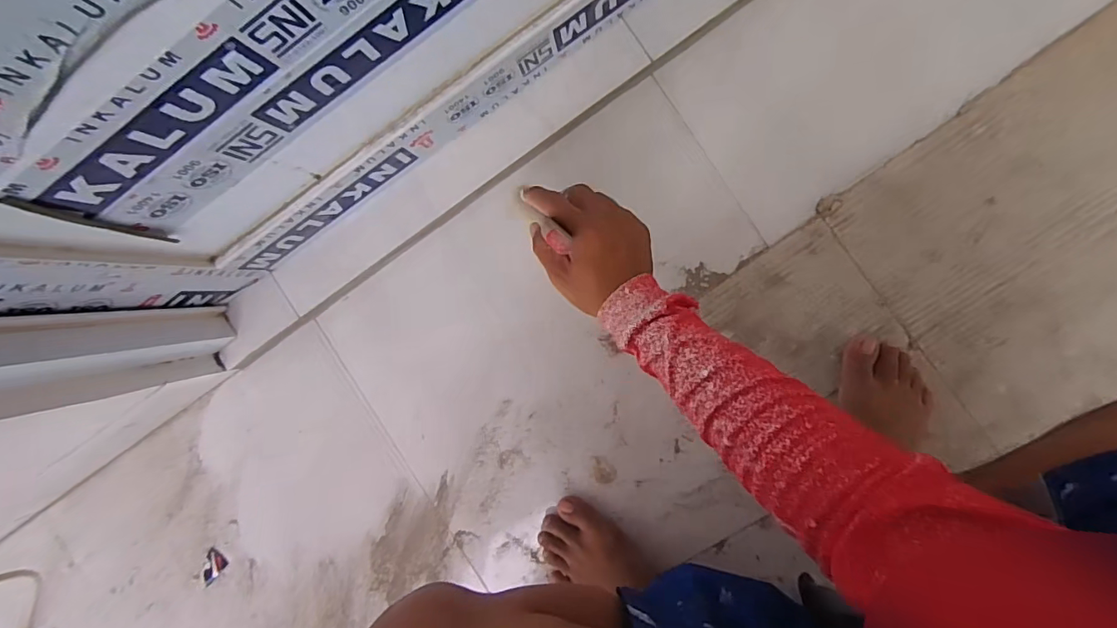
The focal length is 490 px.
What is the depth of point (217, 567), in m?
0.66
